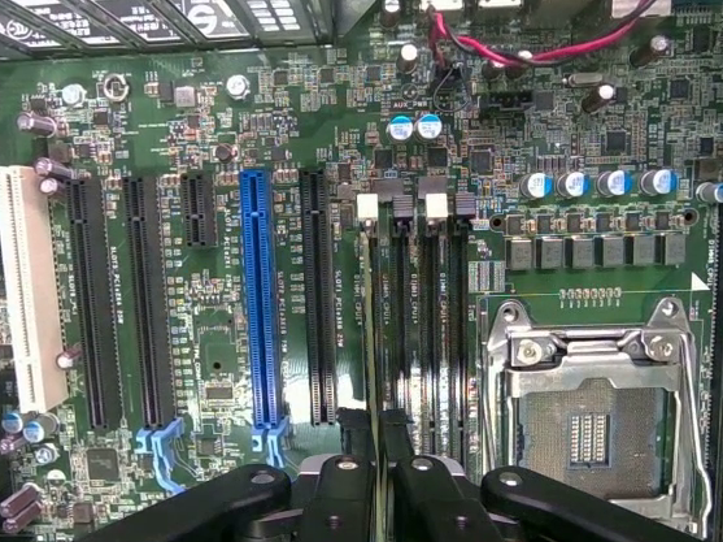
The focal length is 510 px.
Prompt: The latch near column 369, row 207 is how far from the camera (centimetres)? Tell me briefly.
Response: Somewhere near 16.3cm.

Prompt: Estimate the real-world distance between the socket near column 596, row 426 and the latch near column 369, row 207. Use centimetres. Tell me briefly.
Response: Around 11.5cm.

Prompt: Estimate the camera's range to the socket near column 596, row 426. Use centimetres. Answer in a sentence.
Response: The depth is 18.6cm.

Prompt: I'd like the distance from the camera to the board near column 199, row 107. Use centimetres. Tell me briefly.
Response: Looks like 17.8cm.

Prompt: Is the spot at column 589, row 224 nearer to the point the photo was taken from than the spot at column 567, row 9?
Response: No

Prompt: Assess if the spot at column 347, row 361 is at a larger distance from the camera than the spot at column 657, row 541.
Response: Yes

Prompt: I'd like the distance from the camera to the spot at column 86, row 18. Use centimetres. Tell me briefly.
Response: 14.7cm, roughly.

